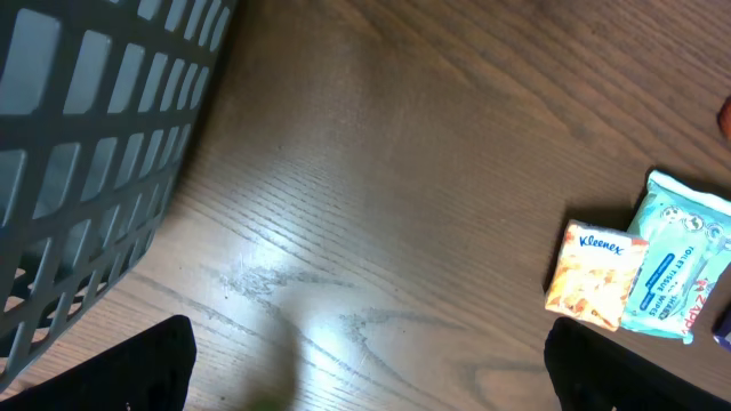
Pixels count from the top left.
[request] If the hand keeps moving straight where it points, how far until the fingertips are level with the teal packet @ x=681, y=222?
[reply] Close to 174 mm.
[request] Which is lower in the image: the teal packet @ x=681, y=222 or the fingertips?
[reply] In the image, the fingertips appear lower than the teal packet @ x=681, y=222.
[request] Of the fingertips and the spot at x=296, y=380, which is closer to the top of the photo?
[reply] The fingertips are nearer the top of the photo than the spot at x=296, y=380.
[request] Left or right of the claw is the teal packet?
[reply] For the teal packet, it's right.
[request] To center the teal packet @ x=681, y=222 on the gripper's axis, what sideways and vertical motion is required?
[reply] It's 237 mm right and 61 mm down in the gripper's frame.
